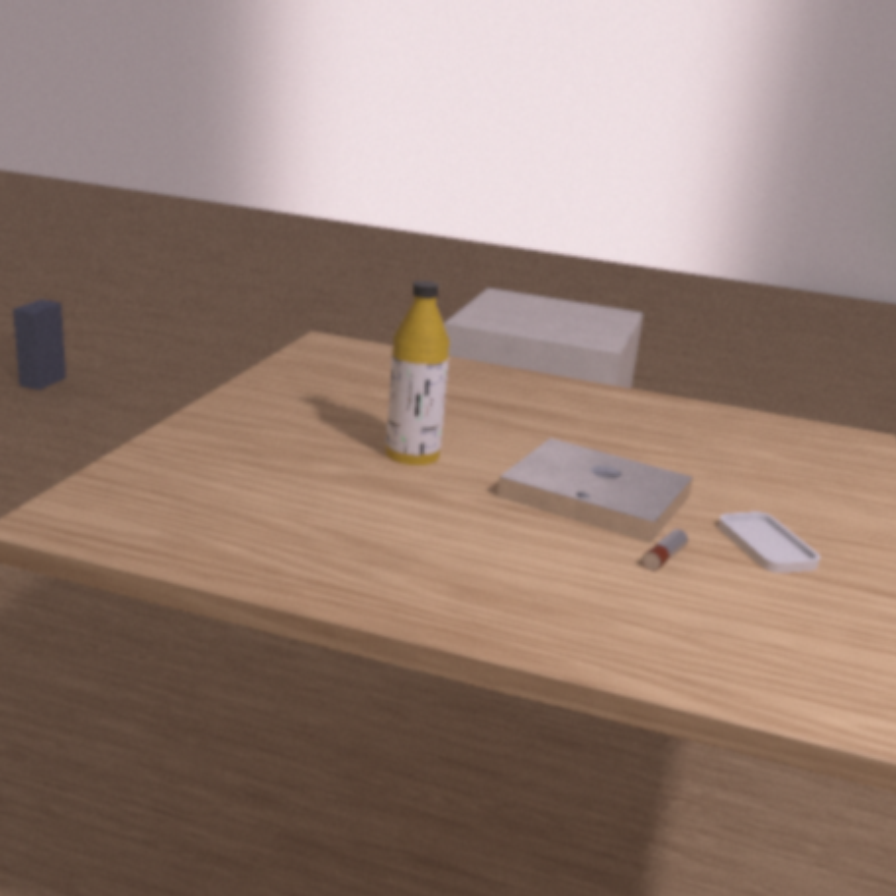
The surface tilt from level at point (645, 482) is 0 degrees.
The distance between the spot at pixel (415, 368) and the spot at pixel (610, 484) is 26.0 cm.
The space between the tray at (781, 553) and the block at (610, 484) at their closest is 5.0 cm.
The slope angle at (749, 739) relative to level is 90 degrees.
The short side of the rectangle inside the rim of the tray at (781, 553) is 5.8 cm.
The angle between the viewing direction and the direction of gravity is 67 degrees.
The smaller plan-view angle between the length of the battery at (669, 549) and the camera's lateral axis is 55 degrees.
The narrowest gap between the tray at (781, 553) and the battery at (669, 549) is 6.4 cm.
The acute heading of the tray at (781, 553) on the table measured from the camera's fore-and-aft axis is 19 degrees.
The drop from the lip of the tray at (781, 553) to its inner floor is 0.8 cm.
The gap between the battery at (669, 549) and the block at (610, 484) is 1.5 cm.
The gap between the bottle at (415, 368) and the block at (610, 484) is 10.4 cm.
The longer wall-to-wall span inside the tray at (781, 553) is 10.7 cm.
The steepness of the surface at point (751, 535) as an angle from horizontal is 6 degrees.
